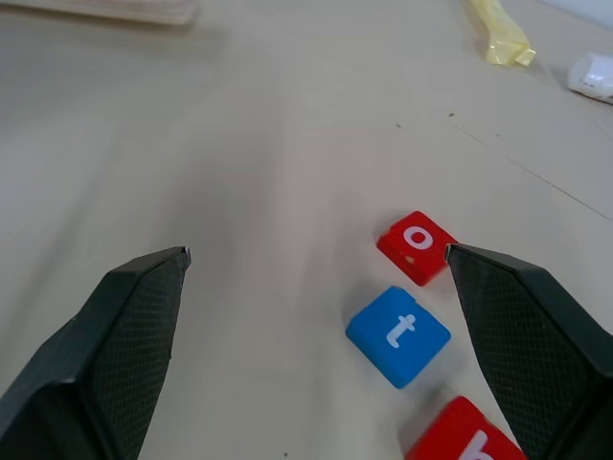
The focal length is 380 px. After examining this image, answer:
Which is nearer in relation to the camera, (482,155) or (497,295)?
(497,295)

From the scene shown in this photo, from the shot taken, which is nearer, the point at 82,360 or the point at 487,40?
the point at 82,360

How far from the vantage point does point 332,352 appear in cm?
16.0

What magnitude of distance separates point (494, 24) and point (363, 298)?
34.7 centimetres

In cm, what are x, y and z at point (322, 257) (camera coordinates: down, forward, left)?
(1.4, 19.1, -1.1)

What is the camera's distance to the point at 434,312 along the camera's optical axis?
176 mm

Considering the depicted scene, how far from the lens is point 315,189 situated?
0.722 feet

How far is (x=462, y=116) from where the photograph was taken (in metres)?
0.288

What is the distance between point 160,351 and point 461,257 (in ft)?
0.251

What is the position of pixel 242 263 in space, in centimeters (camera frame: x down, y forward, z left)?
(1.6, 18.1, 2.8)

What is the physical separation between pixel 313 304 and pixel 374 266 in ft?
0.128

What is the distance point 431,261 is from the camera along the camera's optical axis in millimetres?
181

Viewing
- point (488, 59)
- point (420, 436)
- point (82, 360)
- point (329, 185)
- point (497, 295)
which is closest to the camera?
point (82, 360)

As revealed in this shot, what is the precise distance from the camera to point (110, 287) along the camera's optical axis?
0.071 meters

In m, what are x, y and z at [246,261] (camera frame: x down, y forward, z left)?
(0.015, 0.182, 0.026)

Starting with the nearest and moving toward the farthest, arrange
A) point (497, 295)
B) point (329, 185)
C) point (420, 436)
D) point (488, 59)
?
point (497, 295)
point (420, 436)
point (329, 185)
point (488, 59)

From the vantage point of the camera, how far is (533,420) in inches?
2.64

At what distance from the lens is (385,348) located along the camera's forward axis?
14.9 centimetres

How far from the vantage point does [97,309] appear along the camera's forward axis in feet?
0.214

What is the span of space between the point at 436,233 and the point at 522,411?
0.423 feet

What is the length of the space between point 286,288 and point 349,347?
38 millimetres

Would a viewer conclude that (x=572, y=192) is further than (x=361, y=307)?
Yes

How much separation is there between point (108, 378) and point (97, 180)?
17.0cm
